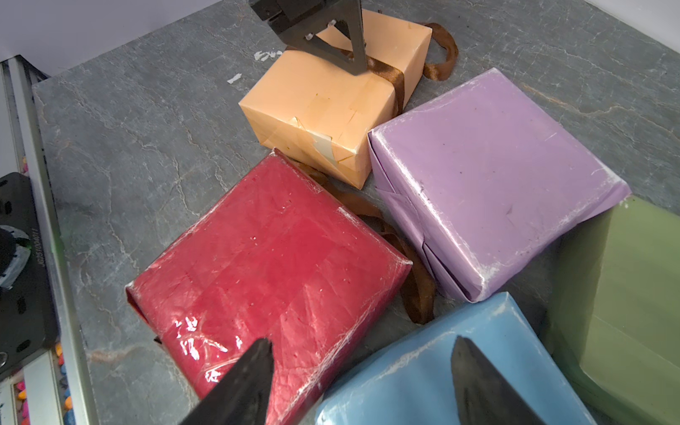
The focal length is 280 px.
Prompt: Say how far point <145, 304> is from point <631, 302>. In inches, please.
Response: 12.1 inches

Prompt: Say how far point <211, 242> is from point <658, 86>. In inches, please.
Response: 19.8 inches

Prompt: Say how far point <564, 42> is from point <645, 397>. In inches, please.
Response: 15.2 inches

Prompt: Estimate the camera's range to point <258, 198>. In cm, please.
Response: 21.2 centimeters

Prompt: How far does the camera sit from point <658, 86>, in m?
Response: 0.301 meters

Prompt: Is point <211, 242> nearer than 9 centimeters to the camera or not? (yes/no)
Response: no

